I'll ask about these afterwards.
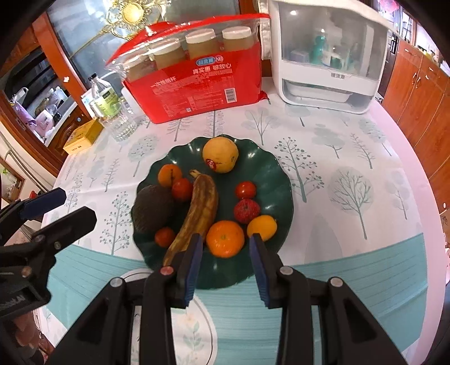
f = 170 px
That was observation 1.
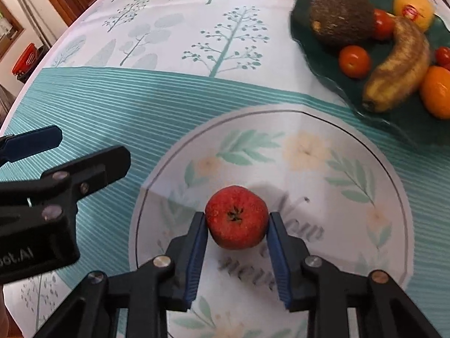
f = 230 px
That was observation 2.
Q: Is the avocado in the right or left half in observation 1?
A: left
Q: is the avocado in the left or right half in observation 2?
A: right
